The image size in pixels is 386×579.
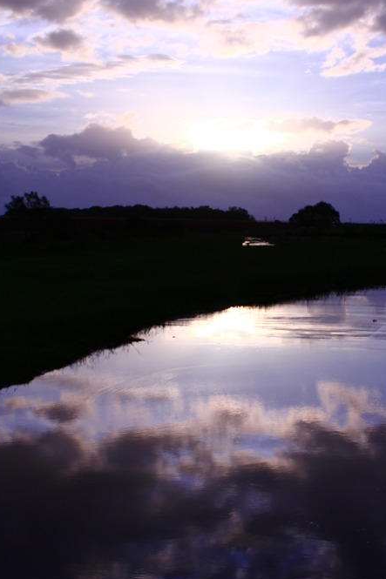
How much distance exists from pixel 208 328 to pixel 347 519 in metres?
14.7

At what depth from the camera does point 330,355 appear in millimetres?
16730

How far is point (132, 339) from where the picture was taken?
1934cm

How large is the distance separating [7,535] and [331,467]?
3606mm

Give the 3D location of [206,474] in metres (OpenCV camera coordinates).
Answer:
(0.15, 2.02, 8.61)

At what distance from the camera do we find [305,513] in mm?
7436

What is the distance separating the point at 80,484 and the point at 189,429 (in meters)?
2.41

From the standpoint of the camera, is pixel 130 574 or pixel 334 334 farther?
pixel 334 334

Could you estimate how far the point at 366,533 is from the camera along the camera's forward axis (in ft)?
22.6

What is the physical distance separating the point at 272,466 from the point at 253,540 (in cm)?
209

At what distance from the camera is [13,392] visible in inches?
524

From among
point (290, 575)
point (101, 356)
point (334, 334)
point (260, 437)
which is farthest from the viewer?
point (334, 334)

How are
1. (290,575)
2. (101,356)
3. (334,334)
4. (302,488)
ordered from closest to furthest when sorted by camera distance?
1. (290,575)
2. (302,488)
3. (101,356)
4. (334,334)

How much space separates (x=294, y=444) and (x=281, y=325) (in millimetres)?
12760

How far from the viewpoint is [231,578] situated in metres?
6.08

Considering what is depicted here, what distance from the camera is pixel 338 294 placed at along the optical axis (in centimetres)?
3464

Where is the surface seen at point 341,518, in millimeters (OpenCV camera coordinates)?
(1369, 2120, 7272)

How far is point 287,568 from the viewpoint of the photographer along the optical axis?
623 cm

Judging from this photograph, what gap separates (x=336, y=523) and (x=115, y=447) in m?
3.46

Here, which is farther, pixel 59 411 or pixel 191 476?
pixel 59 411

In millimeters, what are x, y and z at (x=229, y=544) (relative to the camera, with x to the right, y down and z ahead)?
(312, 2170, 6730)

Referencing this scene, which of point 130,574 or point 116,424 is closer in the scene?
point 130,574

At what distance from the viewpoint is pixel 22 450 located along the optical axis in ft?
32.0
